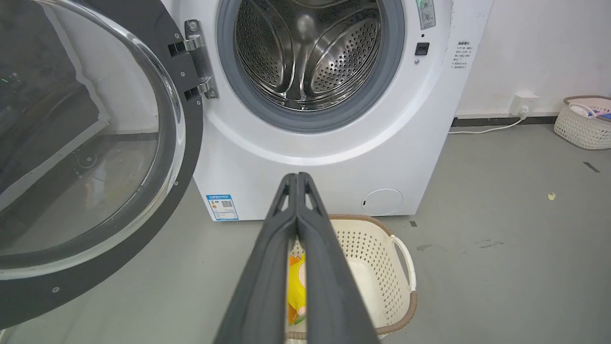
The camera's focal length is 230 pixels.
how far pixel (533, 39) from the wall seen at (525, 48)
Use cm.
3.7
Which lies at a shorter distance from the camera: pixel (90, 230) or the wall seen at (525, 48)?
pixel (90, 230)
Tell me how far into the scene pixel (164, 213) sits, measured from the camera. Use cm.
41.7
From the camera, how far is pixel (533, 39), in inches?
33.6
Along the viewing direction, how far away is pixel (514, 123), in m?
1.066
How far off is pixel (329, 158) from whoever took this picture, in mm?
556
